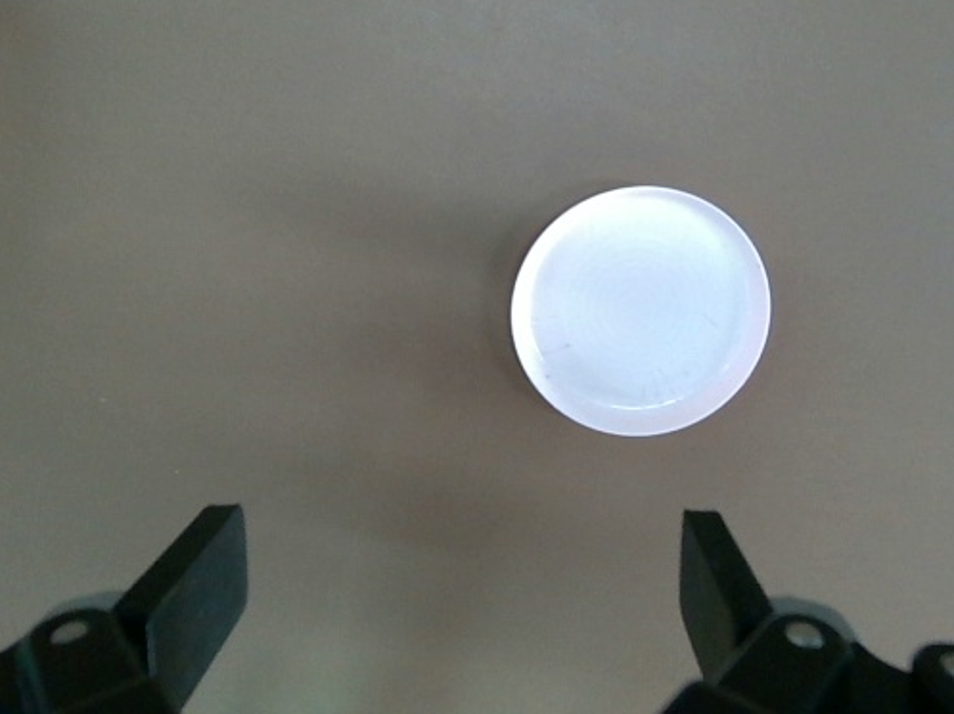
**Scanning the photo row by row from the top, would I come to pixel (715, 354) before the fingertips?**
Yep.

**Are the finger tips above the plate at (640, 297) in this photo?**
Nope.

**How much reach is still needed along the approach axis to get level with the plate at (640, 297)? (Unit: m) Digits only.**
0.374

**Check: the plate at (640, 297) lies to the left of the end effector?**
Nope.

